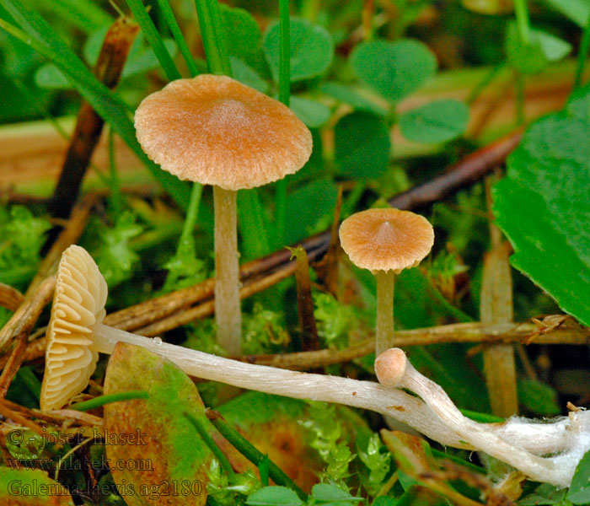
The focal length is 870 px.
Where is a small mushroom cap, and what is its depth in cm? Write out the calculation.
Location: (221, 133)
Opposite edges: (135, 116), (310, 150)
Span in the image = √((310 - 135)² + (150 - 116)²) = 178 px
Physical span ≈ 1.4 cm
Depth = focal length · physical span / span in the image = 870 · 1.4 / 178 = 6.8 cm
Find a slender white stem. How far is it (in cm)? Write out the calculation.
Location: (347, 395)
Opposite edges: (94, 337), (570, 445)
Span in the image = √((570 - 94)² + (445 - 337)²) = 488 px
Physical span ≈ 4.1 cm
Depth = focal length · physical span / span in the image = 870 · 4.1 / 488 = 7.3 cm
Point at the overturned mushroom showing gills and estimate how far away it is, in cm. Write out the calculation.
Location: (311, 385)
Opposite edges: (54, 314), (581, 453)
Span in the image = √((581 - 54)² + (453 - 314)²) = 545 px
Physical span ≈ 4.6 cm
Depth = focal length · physical span / span in the image = 870 · 4.6 / 545 = 7.3 cm
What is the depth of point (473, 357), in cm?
8.6
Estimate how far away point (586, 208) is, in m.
0.081
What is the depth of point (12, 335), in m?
0.076
